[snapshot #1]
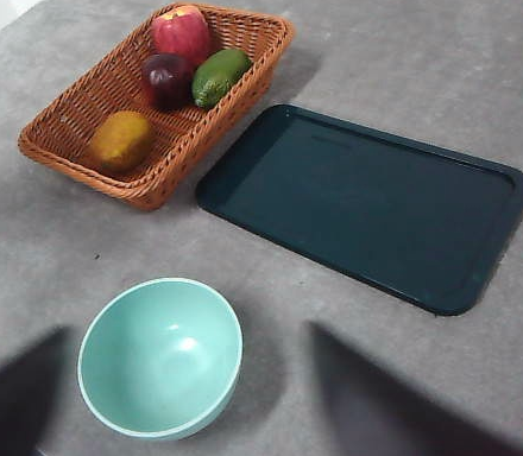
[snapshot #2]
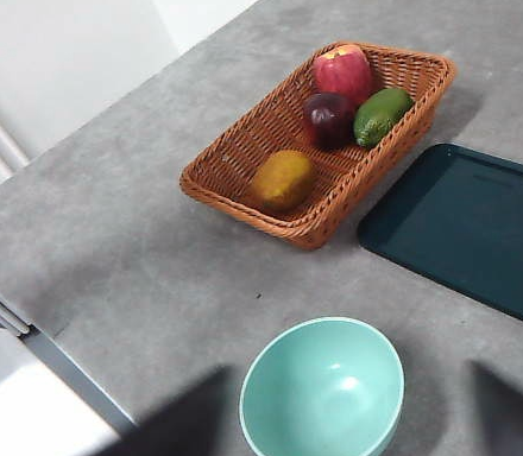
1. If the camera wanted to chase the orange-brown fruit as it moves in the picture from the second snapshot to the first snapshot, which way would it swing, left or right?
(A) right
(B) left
(B)
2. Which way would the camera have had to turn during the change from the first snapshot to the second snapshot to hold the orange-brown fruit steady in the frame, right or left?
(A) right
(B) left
(A)
